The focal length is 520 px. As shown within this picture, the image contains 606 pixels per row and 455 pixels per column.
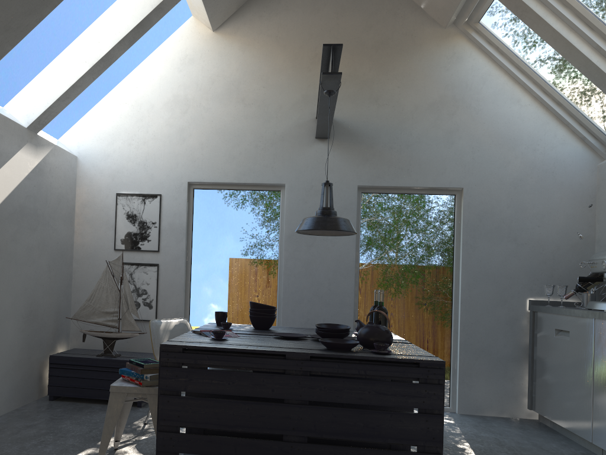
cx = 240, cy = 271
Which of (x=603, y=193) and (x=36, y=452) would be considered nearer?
(x=36, y=452)

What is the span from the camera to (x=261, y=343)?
3077 mm

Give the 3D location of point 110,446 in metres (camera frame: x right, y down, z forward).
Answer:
(-0.88, 1.18, 3.50)

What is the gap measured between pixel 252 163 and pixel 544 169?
2.72 meters

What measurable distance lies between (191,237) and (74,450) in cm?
248

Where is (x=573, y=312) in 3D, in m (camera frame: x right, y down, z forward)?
(2.58, 0.31, 4.00)

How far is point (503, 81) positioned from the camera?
16.0 ft

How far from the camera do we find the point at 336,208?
5.02 metres

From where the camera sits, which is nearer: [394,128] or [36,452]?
[36,452]

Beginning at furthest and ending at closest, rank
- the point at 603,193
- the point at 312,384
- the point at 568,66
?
the point at 603,193 > the point at 568,66 > the point at 312,384

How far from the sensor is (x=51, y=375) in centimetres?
466

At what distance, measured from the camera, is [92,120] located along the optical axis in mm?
5335

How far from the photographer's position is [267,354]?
9.26ft

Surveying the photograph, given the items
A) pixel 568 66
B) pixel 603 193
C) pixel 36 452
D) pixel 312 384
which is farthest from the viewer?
pixel 603 193

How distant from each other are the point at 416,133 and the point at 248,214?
180 cm

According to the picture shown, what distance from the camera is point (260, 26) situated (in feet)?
16.9

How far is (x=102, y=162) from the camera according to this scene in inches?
209

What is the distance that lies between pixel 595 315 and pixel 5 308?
443 centimetres

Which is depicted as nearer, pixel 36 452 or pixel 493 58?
pixel 36 452

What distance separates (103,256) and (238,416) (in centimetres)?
302

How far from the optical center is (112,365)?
181 inches

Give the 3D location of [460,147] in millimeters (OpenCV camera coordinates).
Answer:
(2110, -1171, 4899)

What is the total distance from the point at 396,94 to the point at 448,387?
2840 mm
